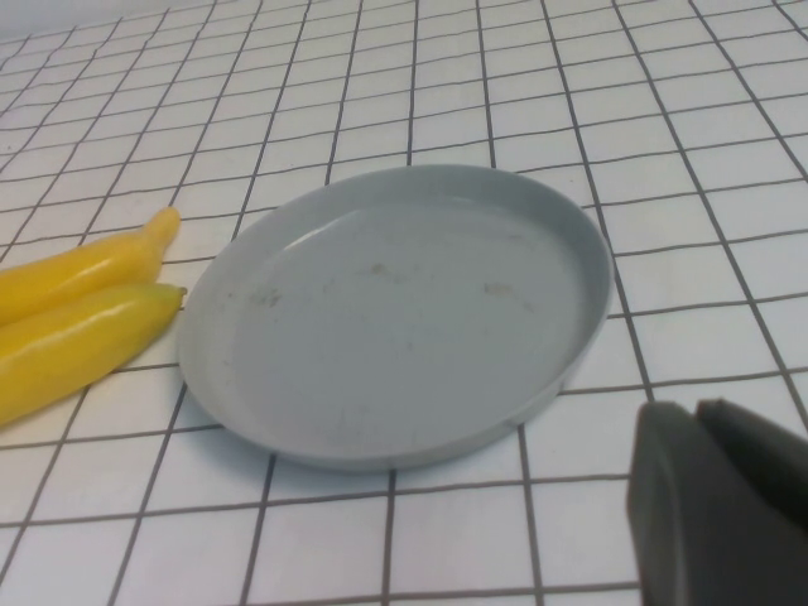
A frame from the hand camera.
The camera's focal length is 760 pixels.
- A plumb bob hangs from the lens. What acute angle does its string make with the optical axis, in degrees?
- ~49 degrees
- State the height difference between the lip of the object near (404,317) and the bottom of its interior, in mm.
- ~15mm
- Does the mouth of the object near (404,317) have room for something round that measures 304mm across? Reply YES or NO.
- NO
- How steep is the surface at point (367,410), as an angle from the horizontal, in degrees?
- ~1 degree
